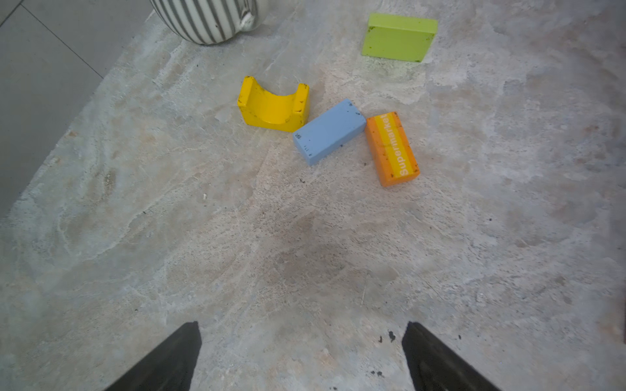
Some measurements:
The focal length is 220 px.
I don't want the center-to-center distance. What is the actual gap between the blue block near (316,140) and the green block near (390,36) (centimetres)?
6.2 cm.
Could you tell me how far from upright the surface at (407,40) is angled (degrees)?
0°.
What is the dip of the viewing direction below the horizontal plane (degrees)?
72°.
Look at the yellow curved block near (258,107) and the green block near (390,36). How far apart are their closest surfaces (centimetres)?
8.0 cm.
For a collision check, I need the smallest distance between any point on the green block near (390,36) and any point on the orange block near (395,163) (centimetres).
6.6 cm.
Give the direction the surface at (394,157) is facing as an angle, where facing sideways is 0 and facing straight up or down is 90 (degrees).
89°.
